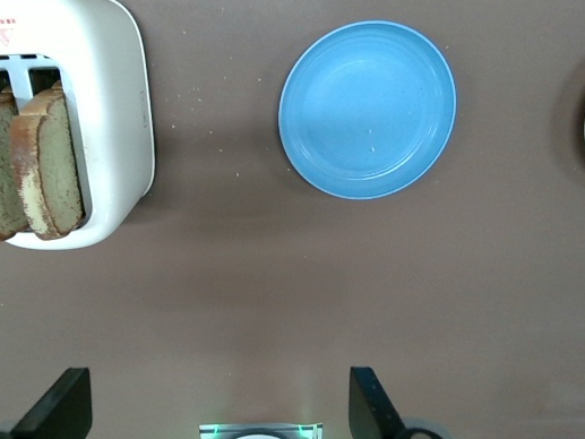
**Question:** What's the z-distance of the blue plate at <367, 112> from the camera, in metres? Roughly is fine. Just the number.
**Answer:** 0.51

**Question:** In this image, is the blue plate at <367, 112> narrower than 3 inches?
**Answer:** No.

